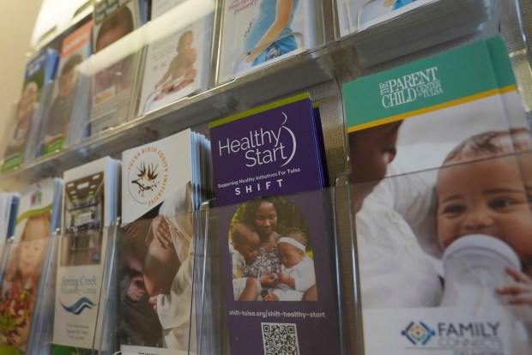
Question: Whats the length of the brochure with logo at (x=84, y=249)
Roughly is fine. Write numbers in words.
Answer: twenty-one centimetres

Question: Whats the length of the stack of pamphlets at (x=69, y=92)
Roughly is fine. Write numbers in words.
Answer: twenty-one centimetres

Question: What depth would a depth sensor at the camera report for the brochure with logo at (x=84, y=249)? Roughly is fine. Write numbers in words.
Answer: fifty-seven centimetres

